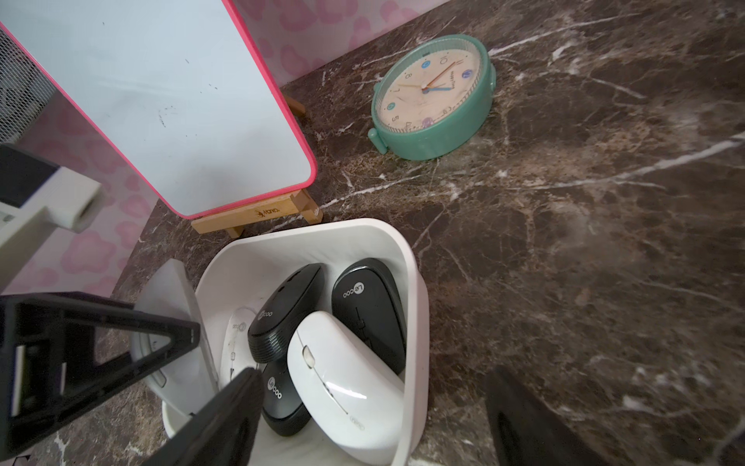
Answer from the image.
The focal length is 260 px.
Operator: how far sideways is the white storage box at 257,261 from the tool tip
Use centimeters.
Robot: 12.8 cm left
Operator: Along the tool's pointing axis, how far past the tip is the white storage box at 257,261, in centimeters?
Robot: roughly 18.7 cm
Operator: I'm trying to aim at the smooth white mouse at 350,389 — tell me the sideways and up/down shift. Use centimeters.
Robot: 1.3 cm left / 7.3 cm down
Operator: Still short of the smooth white mouse at 350,389 after the jaws advance 2 cm straight ahead? Reply YES or NO.
Robot: YES
